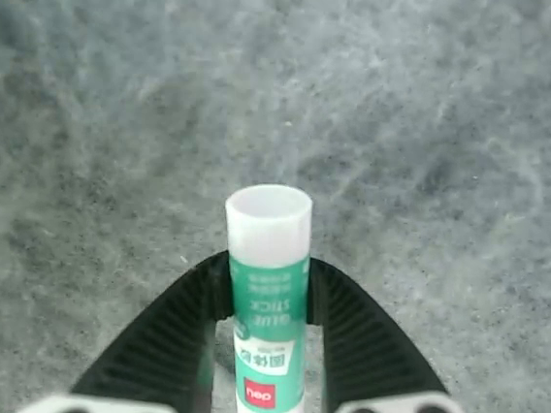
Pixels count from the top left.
Query: Depth comparison between the spot at pixel (408, 345) and the green-and-white glue stick at (268, 295): which is farther?
Result: The green-and-white glue stick at (268, 295).
Query: From where this photo was taken, how far away is the spot at pixel (80, 357)? Give it in cm. No need to be exact.
Result: About 18cm.
Query: What depth does the camera see the spot at pixel (485, 409) at? Give it in cm. No need to be exact.
Result: About 18cm.
